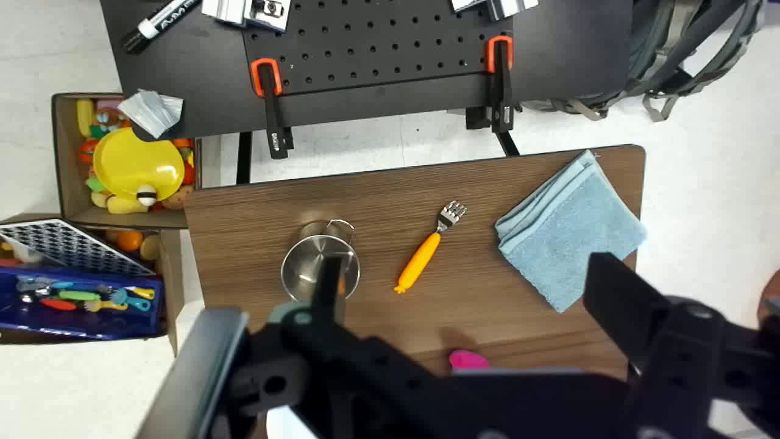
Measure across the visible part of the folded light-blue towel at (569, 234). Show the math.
True size ≈ 16.5 cm
Endpoints: (520, 274), (618, 195)
Size in the image = sqrt((618 - 520)^2 + (274 - 195)^2) = 126 px
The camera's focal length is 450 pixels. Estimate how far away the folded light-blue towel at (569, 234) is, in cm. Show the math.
Distance from the camera = focal length * true size / size in the image = 450 * 16.5 / 126 = 58.9 cm
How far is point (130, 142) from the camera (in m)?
1.01
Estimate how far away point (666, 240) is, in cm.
151.5
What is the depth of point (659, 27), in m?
0.86
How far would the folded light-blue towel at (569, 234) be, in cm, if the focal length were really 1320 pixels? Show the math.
Distance from the camera = focal length * true size / size in the image = 1320 * 16.5 / 126 = 172.9 cm
